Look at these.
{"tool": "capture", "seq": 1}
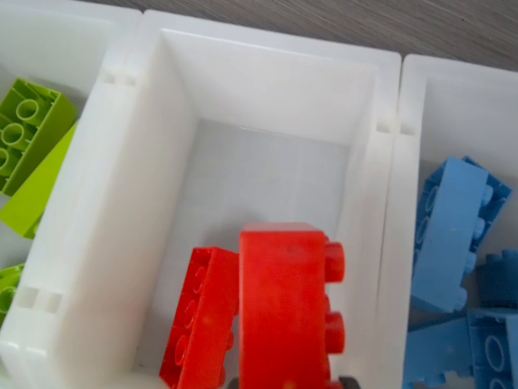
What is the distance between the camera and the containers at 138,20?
16.9 centimeters
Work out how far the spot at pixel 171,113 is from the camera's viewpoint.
19.2 centimeters
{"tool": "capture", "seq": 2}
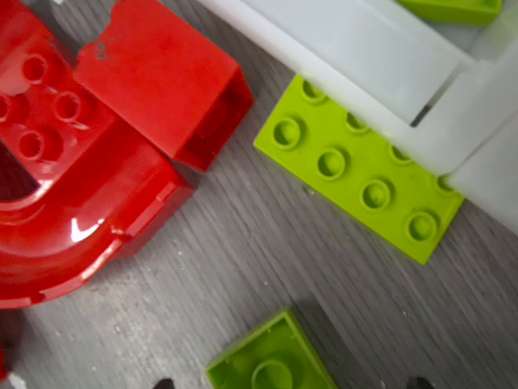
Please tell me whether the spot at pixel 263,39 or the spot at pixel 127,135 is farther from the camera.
the spot at pixel 127,135
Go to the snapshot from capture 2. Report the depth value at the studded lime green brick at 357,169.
10.6 centimeters
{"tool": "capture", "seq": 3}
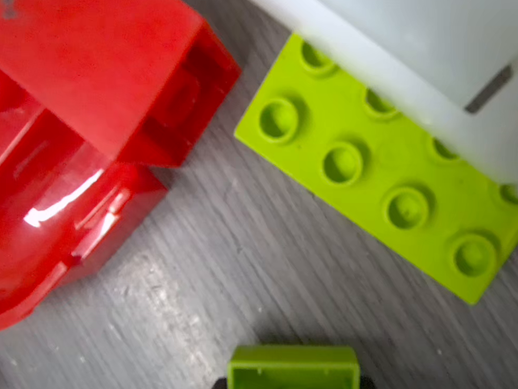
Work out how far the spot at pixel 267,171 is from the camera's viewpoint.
9.8 centimeters
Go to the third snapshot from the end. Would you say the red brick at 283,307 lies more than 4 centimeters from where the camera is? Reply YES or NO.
YES
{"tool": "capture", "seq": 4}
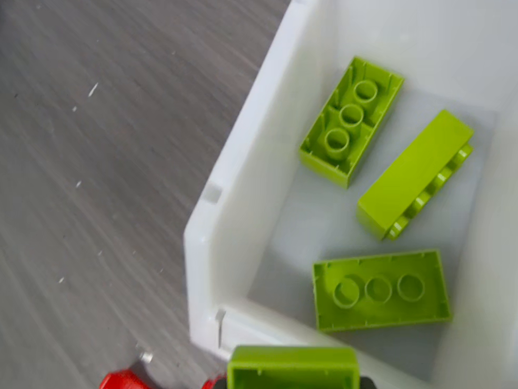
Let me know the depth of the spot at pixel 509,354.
9.8 centimeters
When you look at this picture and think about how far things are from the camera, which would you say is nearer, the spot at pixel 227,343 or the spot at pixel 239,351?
the spot at pixel 239,351
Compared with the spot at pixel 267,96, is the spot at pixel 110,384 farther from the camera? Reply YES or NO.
YES
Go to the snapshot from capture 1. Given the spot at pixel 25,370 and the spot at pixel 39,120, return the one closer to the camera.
the spot at pixel 25,370
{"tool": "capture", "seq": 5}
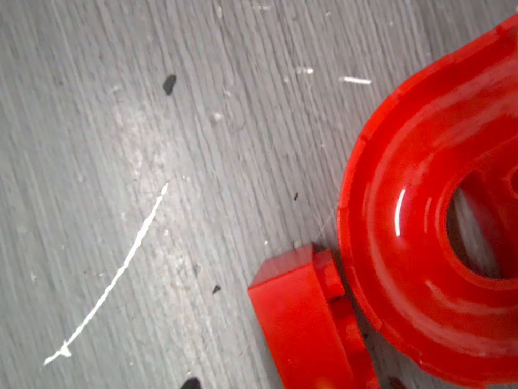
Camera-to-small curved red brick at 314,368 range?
9.4 centimeters
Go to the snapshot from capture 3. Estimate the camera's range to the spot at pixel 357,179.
7.3 centimeters
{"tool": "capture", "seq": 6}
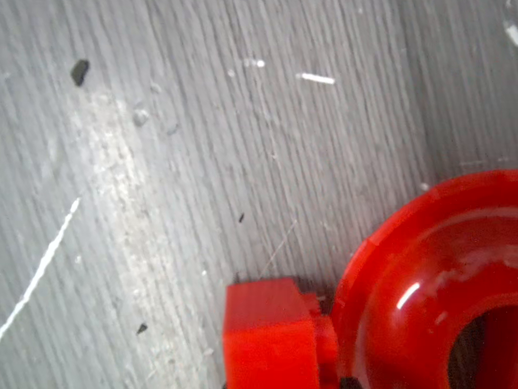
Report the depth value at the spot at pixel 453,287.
8.8 centimeters
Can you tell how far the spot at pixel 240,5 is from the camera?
9.8 centimeters
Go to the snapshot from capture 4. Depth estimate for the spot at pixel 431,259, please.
16.7 centimeters
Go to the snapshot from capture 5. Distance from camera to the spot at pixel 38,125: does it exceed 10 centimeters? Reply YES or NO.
YES
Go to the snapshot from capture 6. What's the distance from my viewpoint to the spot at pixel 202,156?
10.3 centimeters
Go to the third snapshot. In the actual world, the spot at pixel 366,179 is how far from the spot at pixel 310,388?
4.9 centimeters
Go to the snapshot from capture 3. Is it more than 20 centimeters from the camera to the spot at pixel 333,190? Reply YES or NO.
NO
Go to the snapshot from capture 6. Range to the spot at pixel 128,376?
11.0 centimeters
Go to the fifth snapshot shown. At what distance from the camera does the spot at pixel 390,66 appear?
11.7 centimeters
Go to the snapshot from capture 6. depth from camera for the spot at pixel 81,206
10.7 centimeters
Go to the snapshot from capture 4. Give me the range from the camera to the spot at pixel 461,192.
18.6 centimeters
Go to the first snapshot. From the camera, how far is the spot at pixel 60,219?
14.6 centimeters
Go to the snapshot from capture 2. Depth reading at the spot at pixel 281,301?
12.6 centimeters
